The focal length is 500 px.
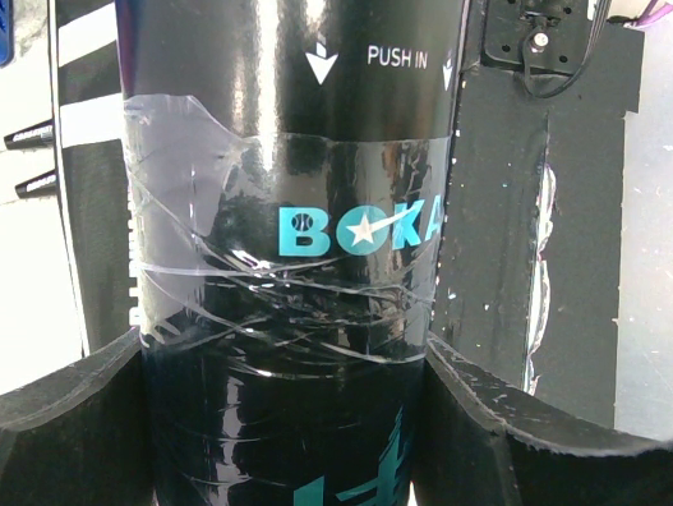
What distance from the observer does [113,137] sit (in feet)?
0.941

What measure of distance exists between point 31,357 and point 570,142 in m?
0.372

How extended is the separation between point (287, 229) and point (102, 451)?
54mm

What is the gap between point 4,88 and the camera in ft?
1.085

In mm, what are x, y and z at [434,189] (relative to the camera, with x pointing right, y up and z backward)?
(17, 11, -88)

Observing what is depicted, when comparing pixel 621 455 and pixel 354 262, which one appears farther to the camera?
pixel 354 262

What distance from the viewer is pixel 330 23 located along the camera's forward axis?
69 millimetres

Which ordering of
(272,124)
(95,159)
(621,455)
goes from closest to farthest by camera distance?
(621,455) → (272,124) → (95,159)

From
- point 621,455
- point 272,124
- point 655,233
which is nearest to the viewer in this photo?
point 621,455

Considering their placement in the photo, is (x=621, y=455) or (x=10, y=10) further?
(x=10, y=10)

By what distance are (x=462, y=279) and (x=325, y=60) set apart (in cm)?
26.5

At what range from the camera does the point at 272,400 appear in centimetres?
8.3

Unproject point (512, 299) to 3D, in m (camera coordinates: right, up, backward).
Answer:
(0.109, -0.029, -0.316)

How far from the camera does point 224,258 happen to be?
78 millimetres

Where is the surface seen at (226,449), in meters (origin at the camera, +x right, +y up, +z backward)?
(-0.019, -0.035, -0.086)

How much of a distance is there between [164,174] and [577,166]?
1.067 feet

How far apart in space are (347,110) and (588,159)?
0.320 metres

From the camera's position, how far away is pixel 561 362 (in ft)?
1.005

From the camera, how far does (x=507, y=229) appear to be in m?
0.328

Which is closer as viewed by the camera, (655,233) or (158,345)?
(158,345)

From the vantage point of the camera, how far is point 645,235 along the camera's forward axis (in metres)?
0.332

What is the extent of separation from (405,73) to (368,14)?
10 millimetres

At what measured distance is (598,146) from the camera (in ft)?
1.134
